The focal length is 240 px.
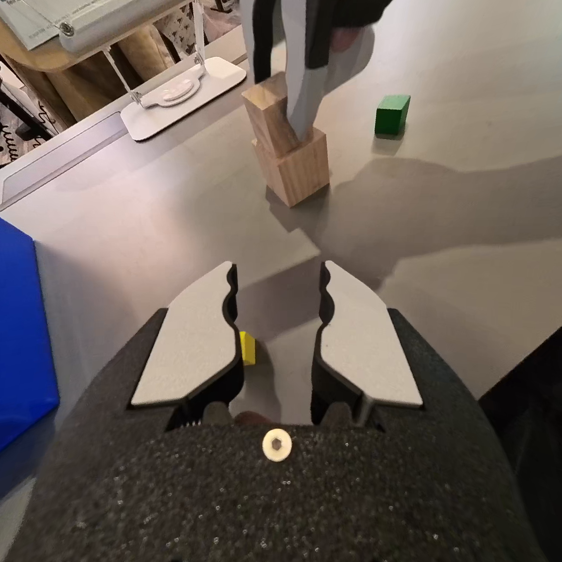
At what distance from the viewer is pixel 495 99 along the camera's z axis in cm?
24.0

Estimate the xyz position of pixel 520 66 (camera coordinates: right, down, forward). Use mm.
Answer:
(257, -230, 253)

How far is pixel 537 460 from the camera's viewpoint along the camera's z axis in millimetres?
195

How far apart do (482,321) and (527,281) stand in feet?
0.141

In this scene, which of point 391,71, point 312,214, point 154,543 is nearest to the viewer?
point 154,543

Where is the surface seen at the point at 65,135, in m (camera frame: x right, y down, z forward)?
(-0.442, -0.297, 0.483)

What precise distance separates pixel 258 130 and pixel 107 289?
0.220 meters

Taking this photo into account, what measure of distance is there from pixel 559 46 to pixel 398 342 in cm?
41.4

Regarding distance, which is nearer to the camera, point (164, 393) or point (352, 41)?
point (164, 393)

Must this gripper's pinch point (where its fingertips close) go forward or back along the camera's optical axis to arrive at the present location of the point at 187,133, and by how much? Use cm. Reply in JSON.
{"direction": "forward", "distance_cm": 22.3}

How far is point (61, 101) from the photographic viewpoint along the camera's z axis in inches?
47.16

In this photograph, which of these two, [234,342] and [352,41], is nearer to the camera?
[234,342]

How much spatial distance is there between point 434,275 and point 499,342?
0.180 feet

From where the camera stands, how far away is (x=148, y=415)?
5.8 centimetres

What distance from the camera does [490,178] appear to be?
0.654 ft

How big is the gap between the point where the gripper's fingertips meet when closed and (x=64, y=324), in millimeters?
247

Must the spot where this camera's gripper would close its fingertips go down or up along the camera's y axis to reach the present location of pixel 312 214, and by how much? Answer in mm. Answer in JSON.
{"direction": "up", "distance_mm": 55}

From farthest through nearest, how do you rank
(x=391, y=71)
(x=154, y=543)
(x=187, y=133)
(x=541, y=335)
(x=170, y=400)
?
(x=187, y=133) → (x=391, y=71) → (x=541, y=335) → (x=170, y=400) → (x=154, y=543)

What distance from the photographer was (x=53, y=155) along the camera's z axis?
17.74 inches

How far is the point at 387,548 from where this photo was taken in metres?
0.037

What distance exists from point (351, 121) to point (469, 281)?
228mm

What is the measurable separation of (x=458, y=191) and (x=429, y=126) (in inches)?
3.72

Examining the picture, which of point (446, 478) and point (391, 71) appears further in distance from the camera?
point (391, 71)

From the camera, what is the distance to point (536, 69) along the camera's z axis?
245mm

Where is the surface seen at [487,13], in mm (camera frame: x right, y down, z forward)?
(276, -357, 315)

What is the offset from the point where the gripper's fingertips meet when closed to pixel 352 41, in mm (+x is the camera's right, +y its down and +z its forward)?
(45, -136, 0)

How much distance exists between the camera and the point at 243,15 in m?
0.168
